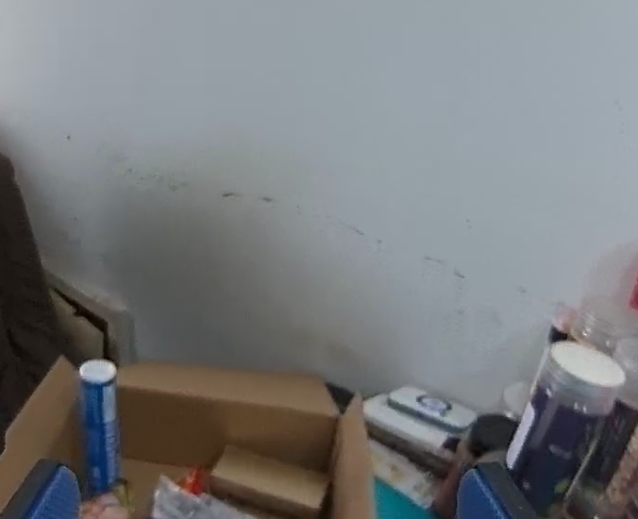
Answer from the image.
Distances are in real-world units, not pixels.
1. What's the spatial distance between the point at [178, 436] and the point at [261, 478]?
About 9.1 cm
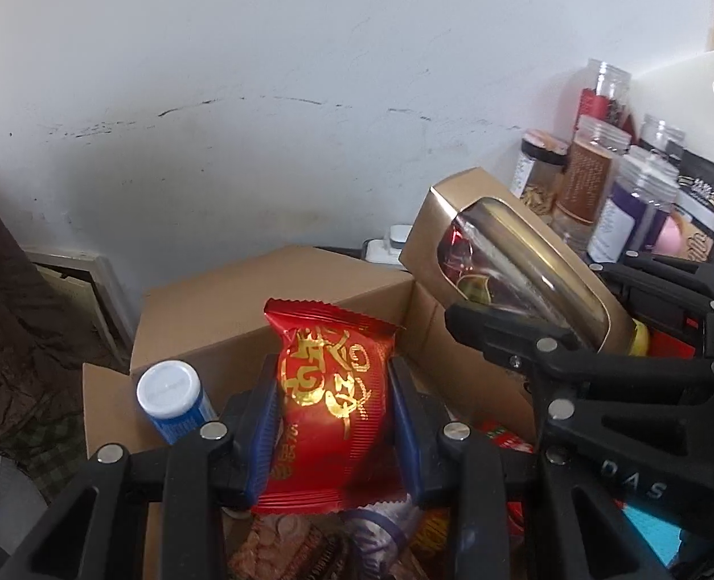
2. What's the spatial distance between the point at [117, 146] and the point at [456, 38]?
About 49.8 cm
